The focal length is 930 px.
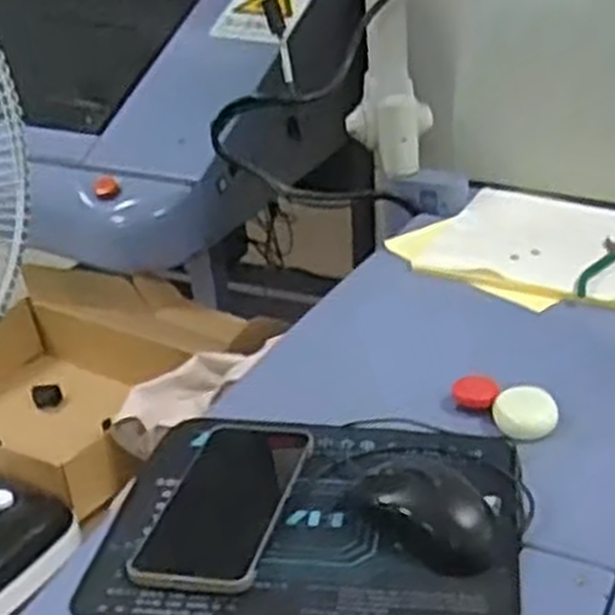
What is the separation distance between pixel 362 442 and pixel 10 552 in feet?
1.50

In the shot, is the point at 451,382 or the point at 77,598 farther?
the point at 451,382

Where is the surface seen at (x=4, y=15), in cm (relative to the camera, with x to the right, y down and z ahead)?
(-58.7, -56.1, 203.6)

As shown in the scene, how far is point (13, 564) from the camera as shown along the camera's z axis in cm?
92.9

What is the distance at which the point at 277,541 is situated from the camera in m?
0.57

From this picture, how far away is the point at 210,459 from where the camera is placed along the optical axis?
70.2 cm

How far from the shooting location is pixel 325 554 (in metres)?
0.56

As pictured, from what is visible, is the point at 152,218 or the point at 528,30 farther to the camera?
the point at 152,218

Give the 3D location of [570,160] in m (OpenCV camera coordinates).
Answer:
(0.319, -0.176, 1.132)

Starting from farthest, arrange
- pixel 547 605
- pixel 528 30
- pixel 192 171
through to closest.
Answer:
pixel 192 171 → pixel 528 30 → pixel 547 605

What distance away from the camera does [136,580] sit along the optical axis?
541 mm

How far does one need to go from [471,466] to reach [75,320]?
0.84 metres

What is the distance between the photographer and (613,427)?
68.4 cm

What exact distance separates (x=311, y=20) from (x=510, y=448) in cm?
133.0

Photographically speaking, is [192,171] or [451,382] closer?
[451,382]

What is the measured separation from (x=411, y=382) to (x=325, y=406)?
0.250 ft

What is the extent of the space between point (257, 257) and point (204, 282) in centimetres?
82.1

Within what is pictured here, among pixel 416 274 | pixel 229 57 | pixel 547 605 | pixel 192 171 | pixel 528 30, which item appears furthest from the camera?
pixel 229 57

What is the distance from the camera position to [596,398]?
2.357ft

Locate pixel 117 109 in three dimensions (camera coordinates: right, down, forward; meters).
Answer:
(-0.310, -0.319, 1.668)

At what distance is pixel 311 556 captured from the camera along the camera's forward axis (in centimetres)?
55.6

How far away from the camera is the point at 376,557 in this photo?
55.4 centimetres

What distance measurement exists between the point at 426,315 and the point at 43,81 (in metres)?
1.26
